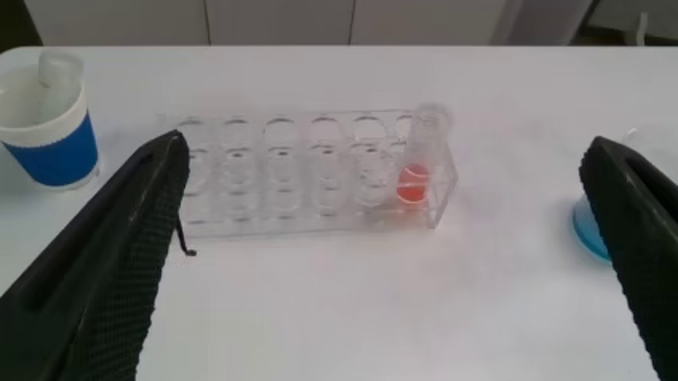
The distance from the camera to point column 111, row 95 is 51.9 centimeters.
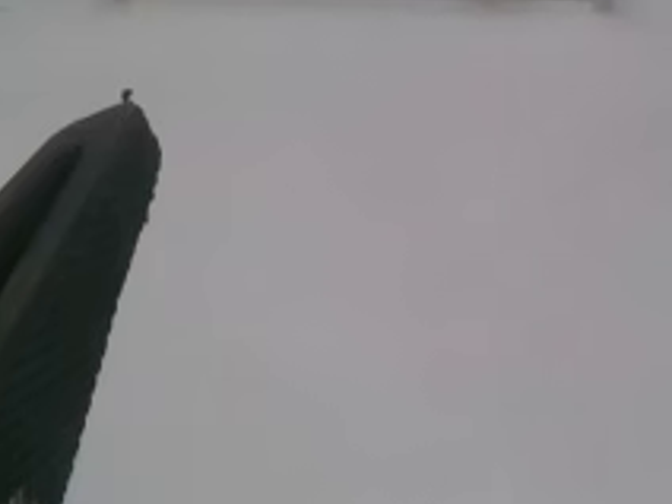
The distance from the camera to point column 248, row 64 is 45.3 centimeters.
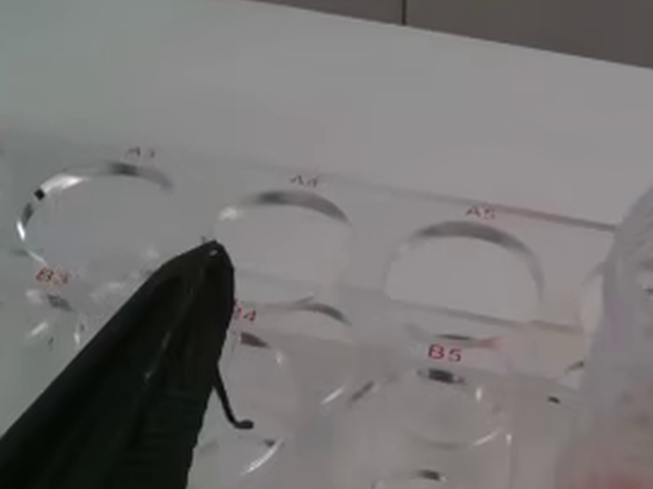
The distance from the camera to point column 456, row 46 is 31.5 centimeters.
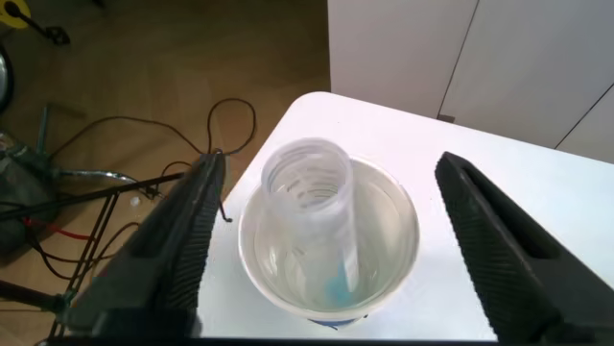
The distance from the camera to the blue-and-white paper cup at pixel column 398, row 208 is 13.8 centimeters.
